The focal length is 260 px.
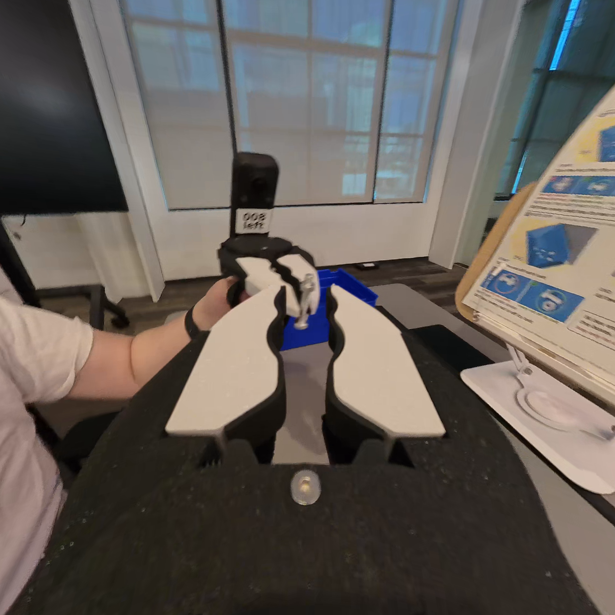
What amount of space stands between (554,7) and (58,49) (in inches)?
175.96

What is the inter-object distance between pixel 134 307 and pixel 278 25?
279.6 cm

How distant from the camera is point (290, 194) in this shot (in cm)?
288.8

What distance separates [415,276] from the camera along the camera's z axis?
3.099m

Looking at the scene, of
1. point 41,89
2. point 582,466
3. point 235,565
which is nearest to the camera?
point 235,565

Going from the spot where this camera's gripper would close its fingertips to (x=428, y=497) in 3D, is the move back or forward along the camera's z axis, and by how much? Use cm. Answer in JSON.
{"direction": "back", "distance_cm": 9.5}

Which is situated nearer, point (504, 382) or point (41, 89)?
point (504, 382)

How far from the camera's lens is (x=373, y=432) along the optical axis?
0.209 ft

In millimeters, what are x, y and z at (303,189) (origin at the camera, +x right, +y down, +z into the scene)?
(-45, -1331, 2901)

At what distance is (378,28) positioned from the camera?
7.978 feet

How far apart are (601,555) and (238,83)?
127.17 inches

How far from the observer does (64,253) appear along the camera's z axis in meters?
2.440

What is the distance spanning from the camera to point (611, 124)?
33.4 cm

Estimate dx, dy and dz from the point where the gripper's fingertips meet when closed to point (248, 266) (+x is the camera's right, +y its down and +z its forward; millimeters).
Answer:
(-51, -26, 84)

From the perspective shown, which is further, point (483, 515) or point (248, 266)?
point (248, 266)

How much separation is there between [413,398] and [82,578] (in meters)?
0.072

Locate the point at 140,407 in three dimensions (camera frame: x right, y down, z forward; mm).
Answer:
(-43, 26, 66)

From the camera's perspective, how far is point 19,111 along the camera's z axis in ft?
3.594

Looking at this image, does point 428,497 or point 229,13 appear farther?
point 229,13

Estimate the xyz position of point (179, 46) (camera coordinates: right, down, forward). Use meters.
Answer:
(-1.059, -2.162, 2.136)

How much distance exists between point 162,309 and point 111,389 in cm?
220.0

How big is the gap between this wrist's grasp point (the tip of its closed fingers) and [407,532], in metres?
0.112

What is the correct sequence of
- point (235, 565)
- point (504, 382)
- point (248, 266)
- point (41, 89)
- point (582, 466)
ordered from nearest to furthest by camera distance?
point (235, 565) → point (248, 266) → point (582, 466) → point (504, 382) → point (41, 89)

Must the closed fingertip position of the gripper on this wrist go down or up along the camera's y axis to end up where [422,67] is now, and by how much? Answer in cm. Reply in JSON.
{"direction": "up", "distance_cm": 247.1}

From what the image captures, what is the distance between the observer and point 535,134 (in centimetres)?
334.5

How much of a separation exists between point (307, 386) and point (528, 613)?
45.4 centimetres

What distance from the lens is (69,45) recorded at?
3.497ft
